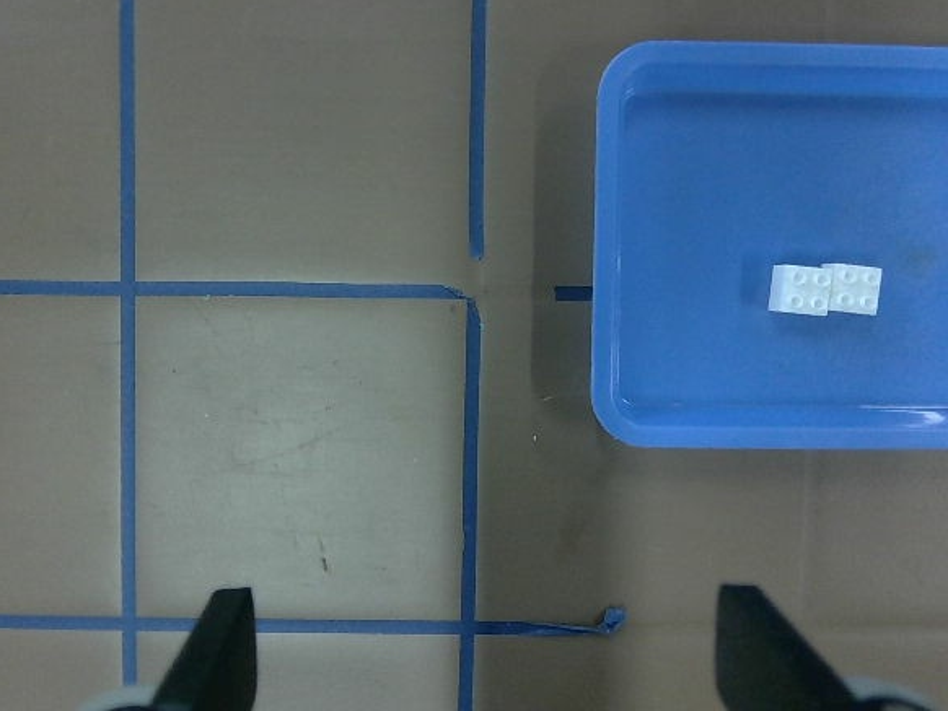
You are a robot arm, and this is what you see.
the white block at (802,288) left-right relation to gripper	right
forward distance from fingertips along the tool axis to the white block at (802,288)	35.3 centimetres
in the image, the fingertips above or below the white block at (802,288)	below
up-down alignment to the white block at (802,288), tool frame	up by 4.1 centimetres
